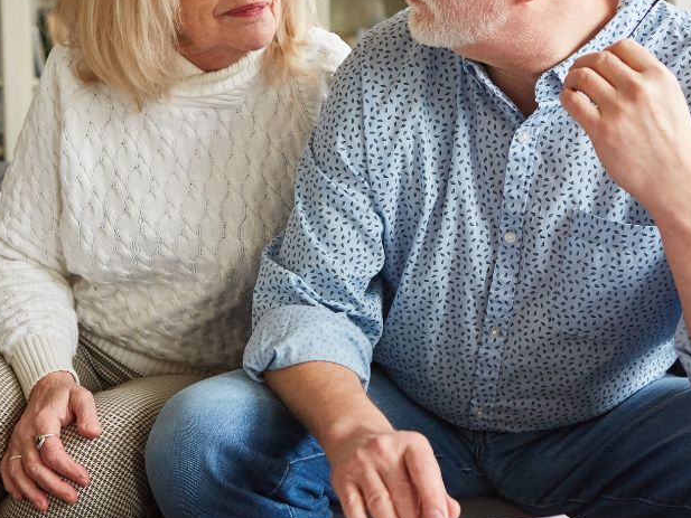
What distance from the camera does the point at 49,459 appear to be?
43.3 inches

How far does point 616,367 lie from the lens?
1.17m

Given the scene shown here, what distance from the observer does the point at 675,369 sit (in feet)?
4.75

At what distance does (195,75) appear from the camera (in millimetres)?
1347

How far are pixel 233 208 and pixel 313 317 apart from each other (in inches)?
11.5

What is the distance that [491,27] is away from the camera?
3.49 ft

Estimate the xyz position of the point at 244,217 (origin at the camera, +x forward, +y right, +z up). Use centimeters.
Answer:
(132, -14, 6)

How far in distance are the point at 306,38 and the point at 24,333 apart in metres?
0.58

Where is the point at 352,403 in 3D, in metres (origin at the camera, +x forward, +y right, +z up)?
(0.96, 0.01, -0.14)

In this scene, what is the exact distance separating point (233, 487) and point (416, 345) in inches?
11.8

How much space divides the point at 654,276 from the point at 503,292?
0.54 ft

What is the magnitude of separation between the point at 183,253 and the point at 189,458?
37 cm

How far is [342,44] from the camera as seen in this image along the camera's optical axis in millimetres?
1497

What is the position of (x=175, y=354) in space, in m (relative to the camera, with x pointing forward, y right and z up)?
(1.36, -0.23, -0.13)

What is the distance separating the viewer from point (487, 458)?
1207 millimetres

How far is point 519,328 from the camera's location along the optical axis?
3.76ft

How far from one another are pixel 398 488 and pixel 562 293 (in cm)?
39

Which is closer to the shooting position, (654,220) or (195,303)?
(654,220)

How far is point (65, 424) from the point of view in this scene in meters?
1.16

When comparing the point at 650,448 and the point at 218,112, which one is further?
the point at 218,112

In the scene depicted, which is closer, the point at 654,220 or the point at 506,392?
the point at 654,220
